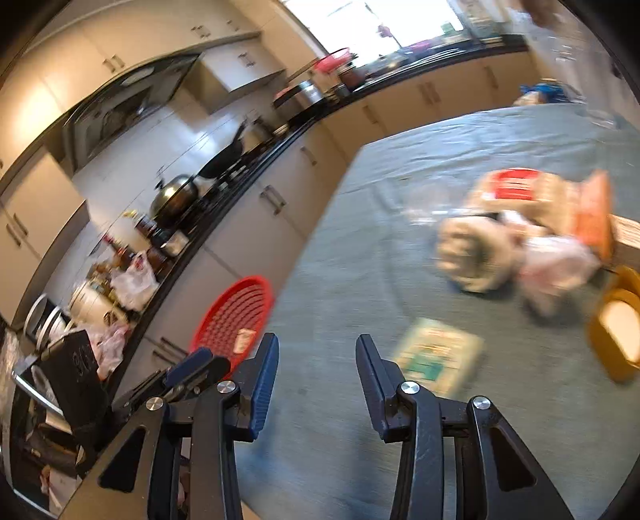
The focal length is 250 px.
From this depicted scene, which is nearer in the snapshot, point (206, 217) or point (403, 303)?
point (403, 303)

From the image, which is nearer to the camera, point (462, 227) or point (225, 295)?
point (462, 227)

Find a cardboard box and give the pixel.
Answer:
[628,236]

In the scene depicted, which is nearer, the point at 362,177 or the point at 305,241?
the point at 362,177

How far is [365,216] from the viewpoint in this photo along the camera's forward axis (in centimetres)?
33.7

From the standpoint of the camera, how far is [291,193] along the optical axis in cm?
116.3

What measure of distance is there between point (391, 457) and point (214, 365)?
15.1 centimetres

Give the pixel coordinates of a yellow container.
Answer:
(616, 323)

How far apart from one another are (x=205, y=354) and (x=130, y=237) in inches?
47.86

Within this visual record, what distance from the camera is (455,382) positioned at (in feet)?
0.406

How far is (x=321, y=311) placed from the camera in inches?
10.51

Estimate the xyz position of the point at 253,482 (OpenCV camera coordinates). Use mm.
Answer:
(-57, 190, 162)

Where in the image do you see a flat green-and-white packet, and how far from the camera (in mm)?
[437, 356], 143 mm

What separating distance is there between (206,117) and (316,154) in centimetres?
85.9

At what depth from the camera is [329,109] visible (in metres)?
1.280

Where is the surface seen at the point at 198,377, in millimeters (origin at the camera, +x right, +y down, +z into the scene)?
(-91, 78, 163)

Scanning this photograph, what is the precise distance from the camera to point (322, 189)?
1.346m

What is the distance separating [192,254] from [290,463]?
30.98 inches

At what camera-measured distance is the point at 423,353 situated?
0.152 meters

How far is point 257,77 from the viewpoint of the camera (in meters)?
1.293
